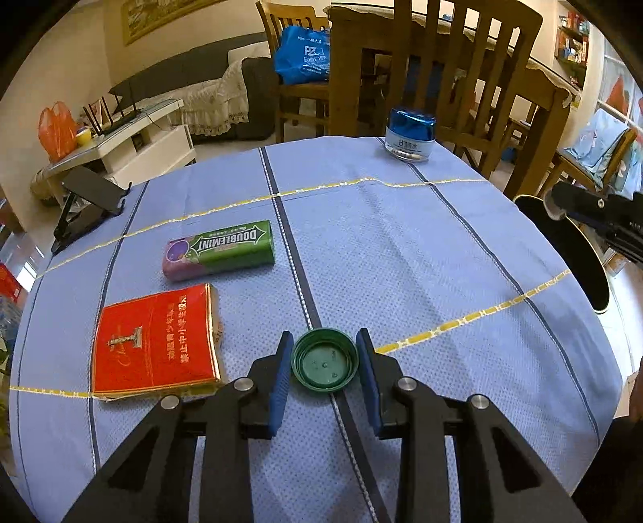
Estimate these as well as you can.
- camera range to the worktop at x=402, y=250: 172 millimeters
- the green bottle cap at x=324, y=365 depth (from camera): 116 millimeters
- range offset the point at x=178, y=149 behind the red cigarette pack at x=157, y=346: 960 millimeters
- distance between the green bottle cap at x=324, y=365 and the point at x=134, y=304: 123 millimeters
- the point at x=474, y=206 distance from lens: 216 millimeters
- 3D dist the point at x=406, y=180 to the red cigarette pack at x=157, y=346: 260 millimeters
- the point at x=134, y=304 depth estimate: 122 millimeters
